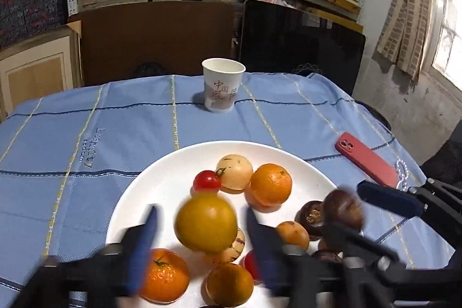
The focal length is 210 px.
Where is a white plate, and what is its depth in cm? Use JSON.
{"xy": [149, 192], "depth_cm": 20.7}
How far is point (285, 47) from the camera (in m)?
1.019
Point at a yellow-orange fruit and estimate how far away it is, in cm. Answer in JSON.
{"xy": [206, 223], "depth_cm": 9.4}
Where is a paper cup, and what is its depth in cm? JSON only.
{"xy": [223, 89], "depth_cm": 33.0}
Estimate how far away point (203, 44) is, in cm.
102.6
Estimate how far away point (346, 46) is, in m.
1.043
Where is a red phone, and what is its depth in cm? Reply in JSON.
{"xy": [366, 163], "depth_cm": 29.0}
